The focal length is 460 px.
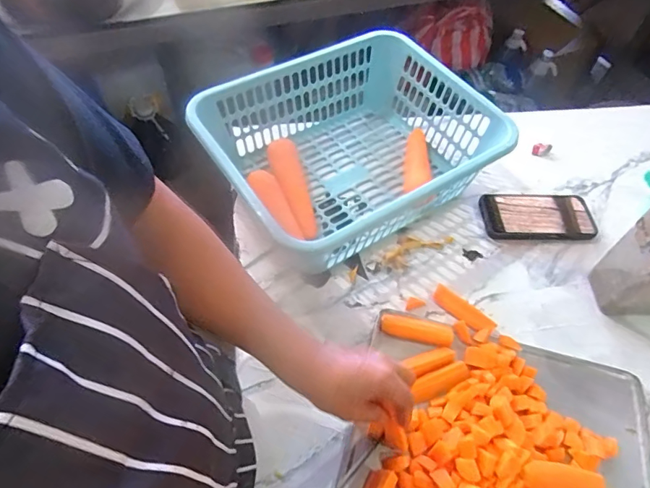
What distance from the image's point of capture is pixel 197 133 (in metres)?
0.605

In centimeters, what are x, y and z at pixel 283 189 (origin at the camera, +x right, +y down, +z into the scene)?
(-6.2, -8.2, 69.2)

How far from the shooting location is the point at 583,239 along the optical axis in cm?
68.9

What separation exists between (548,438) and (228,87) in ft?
1.980

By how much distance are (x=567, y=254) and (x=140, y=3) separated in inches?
39.35

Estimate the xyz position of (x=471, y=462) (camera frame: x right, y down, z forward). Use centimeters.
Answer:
(15.1, 22.5, 47.4)

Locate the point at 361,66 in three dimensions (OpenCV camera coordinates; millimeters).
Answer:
(64, -308, 783)

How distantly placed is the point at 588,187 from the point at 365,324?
468mm

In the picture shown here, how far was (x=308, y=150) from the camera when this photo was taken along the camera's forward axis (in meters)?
0.781

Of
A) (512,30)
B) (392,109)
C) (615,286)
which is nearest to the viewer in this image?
(615,286)

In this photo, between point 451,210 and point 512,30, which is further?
point 512,30

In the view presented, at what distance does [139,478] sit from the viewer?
218 millimetres

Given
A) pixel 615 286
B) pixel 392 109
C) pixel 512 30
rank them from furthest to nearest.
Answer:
1. pixel 512 30
2. pixel 392 109
3. pixel 615 286

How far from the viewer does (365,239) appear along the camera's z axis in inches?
24.87

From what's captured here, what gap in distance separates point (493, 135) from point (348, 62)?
271mm

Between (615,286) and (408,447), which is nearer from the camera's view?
(408,447)

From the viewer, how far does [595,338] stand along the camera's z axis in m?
0.594

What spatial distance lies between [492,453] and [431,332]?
5.86 inches

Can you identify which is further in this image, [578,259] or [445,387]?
[578,259]

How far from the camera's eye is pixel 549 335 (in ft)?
1.944

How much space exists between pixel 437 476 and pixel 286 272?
1.006 ft

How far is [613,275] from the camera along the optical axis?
0.575 metres

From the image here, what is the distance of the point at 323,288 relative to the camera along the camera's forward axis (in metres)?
0.623
